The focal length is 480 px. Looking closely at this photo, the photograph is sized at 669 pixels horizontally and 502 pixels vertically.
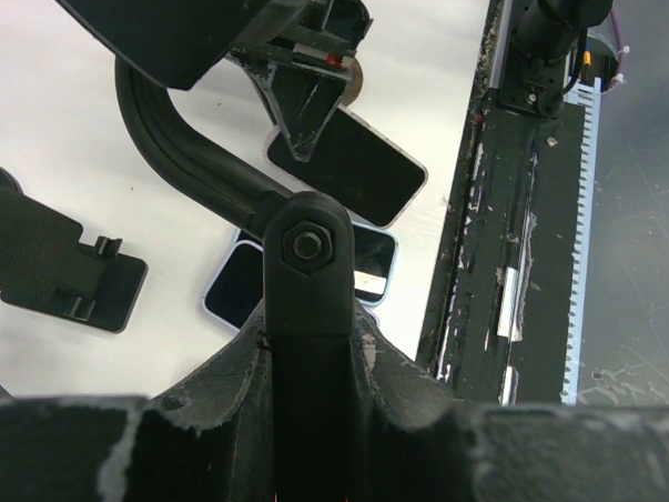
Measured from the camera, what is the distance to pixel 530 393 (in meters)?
0.434

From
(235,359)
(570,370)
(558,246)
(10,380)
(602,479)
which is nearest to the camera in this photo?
(602,479)

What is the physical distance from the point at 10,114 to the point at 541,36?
1.869 feet

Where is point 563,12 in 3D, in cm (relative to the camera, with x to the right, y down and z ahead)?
(22.6, -23.6, 47.7)

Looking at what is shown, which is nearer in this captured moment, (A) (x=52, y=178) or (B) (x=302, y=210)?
(B) (x=302, y=210)

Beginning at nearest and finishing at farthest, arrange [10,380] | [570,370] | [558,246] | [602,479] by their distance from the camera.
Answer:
[602,479] < [10,380] < [570,370] < [558,246]

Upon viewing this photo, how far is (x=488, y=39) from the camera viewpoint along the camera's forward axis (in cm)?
57.3

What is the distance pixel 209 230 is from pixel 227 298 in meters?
0.075

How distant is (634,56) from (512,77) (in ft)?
0.566

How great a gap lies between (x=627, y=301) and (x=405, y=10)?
40.9 centimetres

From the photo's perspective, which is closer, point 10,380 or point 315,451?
point 315,451

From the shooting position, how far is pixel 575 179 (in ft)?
1.696

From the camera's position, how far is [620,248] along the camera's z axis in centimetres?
49.4

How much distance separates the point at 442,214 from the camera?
0.490 m

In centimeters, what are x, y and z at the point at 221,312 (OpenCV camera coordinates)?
(-10.0, 5.4, 42.1)

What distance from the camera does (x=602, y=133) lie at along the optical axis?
54.2cm

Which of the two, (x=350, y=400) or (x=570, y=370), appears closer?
(x=350, y=400)

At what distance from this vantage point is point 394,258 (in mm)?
456

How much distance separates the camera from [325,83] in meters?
0.361

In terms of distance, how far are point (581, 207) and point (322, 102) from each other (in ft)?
1.006

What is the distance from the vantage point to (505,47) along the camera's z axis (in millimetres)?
563

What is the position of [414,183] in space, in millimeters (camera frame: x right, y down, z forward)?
(79, -67, 480)

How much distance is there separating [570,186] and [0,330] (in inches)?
22.41
